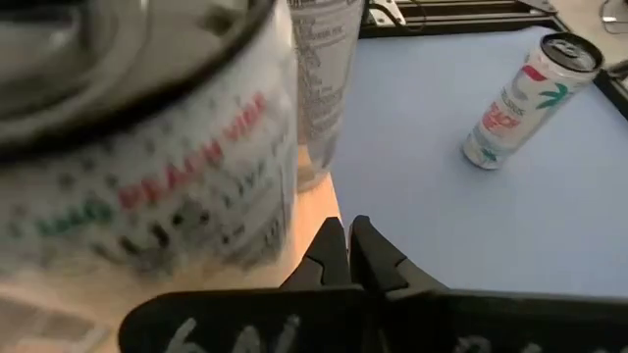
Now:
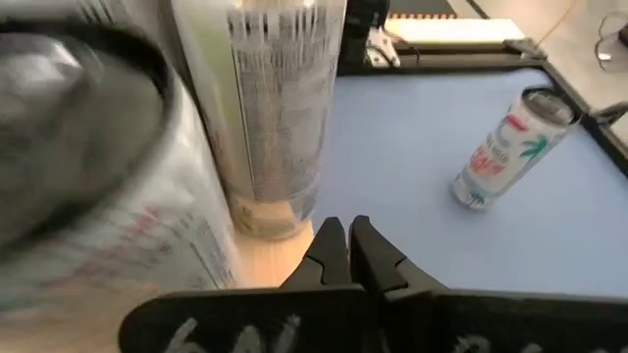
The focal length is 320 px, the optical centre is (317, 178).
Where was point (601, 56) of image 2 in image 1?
[605, 18]
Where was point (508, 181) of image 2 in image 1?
[523, 137]
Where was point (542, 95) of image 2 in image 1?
[561, 42]
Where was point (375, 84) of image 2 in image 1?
[381, 46]
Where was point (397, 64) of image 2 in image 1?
[403, 22]
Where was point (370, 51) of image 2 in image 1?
[374, 11]
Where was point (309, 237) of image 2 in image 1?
[329, 187]
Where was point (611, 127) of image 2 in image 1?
[623, 83]
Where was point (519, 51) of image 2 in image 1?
[529, 7]
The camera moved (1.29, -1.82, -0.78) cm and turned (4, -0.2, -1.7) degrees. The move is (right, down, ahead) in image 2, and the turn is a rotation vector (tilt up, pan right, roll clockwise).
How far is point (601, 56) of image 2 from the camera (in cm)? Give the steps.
Same point in image 1: (605, 18)
Lens distortion: small
Corrected for the turn = (605, 18) rotated by (-4, 0.2, 1.7) degrees = (602, 53)
Shift in y = 53 - 56 = -3 px, too small to triangulate
Estimated depth ≈ 243.0 cm
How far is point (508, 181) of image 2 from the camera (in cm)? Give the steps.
Same point in image 1: (523, 137)
Lens distortion: small
Corrected for the turn = (523, 137) rotated by (-4, 0.2, 1.7) degrees = (524, 166)
Shift in x = 524 - 508 = 16 px
Pixels from centre = 524 - 317 = 207 px
Depth = (focal length × move right - pixels from centre × move ahead) / shift = (320 × 1.29 - 207 × (-0.78)) / 16 = (412.8 - (-161.46)) / 16 = 574.26 / 16 = 35.9 cm
